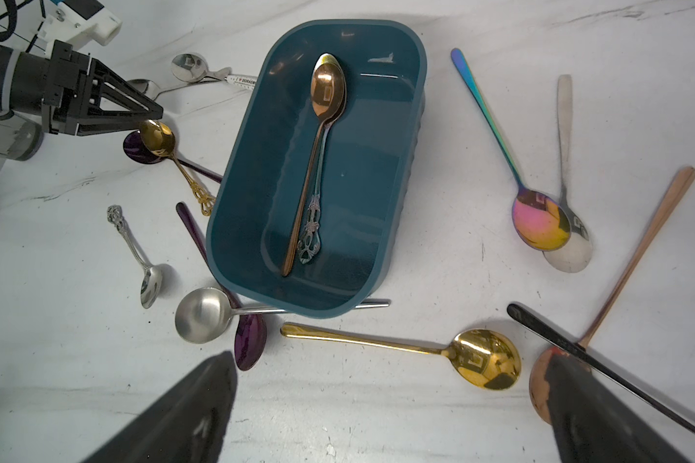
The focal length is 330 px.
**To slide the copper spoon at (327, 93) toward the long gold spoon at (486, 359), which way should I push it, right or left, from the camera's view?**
right

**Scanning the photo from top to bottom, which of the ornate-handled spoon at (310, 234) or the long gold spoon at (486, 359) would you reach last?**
the long gold spoon

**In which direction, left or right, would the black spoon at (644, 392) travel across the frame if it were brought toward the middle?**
left

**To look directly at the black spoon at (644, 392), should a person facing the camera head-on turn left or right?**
left

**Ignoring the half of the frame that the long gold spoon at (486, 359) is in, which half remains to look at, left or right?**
left

